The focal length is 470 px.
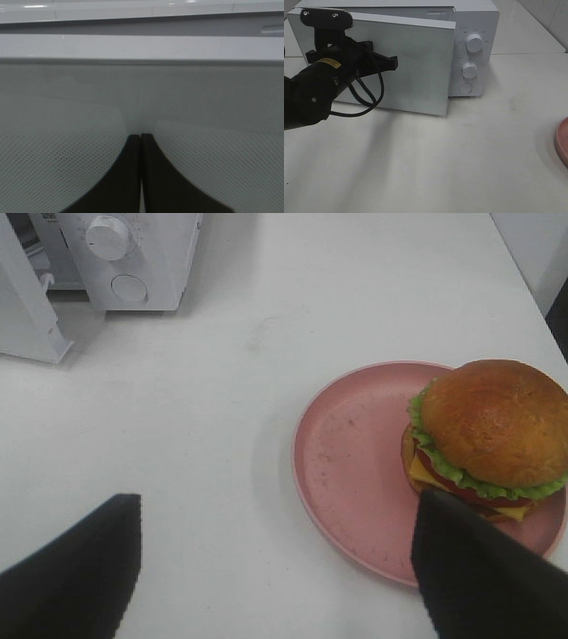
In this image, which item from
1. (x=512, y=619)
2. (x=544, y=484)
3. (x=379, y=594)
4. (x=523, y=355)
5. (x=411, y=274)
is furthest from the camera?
(x=411, y=274)

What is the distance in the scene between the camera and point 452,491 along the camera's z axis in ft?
1.109

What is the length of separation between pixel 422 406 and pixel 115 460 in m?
0.261

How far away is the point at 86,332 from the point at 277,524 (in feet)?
1.011

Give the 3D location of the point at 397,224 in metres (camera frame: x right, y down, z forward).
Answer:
(0.153, -0.274, 0.638)

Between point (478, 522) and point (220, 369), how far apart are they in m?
0.401

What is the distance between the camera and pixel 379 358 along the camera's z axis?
1.596ft

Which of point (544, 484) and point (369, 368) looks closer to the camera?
point (544, 484)

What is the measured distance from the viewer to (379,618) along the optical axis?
1.108 feet

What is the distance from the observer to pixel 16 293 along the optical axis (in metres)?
0.407

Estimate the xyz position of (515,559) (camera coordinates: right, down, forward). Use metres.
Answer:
(0.041, 0.023, 0.086)

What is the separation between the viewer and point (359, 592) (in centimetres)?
34.9

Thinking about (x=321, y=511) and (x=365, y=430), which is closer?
(x=321, y=511)

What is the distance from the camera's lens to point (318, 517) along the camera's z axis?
14.75 inches

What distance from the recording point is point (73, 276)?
0.478 metres

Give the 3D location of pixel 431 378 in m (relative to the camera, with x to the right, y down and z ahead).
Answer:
(0.136, -0.044, 0.439)

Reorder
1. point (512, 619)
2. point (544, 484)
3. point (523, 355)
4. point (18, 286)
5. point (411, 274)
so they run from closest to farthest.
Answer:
1. point (512, 619)
2. point (544, 484)
3. point (18, 286)
4. point (523, 355)
5. point (411, 274)

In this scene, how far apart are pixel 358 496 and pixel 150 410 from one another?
208 mm

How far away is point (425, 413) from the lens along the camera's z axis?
13.71 inches

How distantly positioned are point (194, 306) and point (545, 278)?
0.403 m

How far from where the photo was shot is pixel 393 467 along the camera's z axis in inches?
15.87

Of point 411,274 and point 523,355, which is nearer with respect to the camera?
point 523,355

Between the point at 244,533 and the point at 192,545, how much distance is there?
41 mm
